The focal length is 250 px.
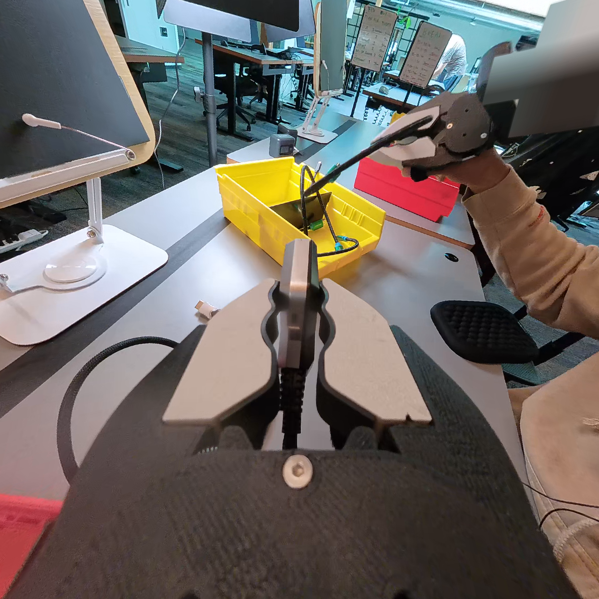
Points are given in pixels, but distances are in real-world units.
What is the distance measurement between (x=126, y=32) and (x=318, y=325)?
19.439ft

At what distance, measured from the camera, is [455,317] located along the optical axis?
0.448 meters

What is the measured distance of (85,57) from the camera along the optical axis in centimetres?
28.6

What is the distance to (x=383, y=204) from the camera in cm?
74.4

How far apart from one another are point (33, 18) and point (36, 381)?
1.205 feet

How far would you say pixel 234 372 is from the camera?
75mm

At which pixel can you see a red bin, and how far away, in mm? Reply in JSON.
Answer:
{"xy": [402, 191], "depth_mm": 729}

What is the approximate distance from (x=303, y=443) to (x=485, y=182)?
43.0 centimetres

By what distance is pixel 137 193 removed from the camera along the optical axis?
6.016ft

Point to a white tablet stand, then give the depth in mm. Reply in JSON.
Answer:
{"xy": [64, 269], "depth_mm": 370}

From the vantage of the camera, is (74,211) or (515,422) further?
(74,211)

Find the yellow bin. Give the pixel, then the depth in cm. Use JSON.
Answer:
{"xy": [252, 207], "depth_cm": 45.6}

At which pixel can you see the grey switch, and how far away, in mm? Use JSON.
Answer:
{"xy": [296, 301], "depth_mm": 112}

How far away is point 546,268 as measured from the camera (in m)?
0.375

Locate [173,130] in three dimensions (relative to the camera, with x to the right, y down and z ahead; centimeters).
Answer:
(-140.8, -188.4, 280.3)

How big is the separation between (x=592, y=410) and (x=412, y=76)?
258.0cm

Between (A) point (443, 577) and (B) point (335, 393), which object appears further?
(B) point (335, 393)

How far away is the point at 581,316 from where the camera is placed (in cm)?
36.1

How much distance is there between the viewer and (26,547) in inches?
7.66

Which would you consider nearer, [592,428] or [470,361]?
[592,428]

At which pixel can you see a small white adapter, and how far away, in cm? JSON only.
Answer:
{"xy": [204, 308], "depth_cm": 37.0}

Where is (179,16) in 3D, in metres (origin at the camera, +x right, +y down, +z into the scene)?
(-0.240, -0.569, 0.504)
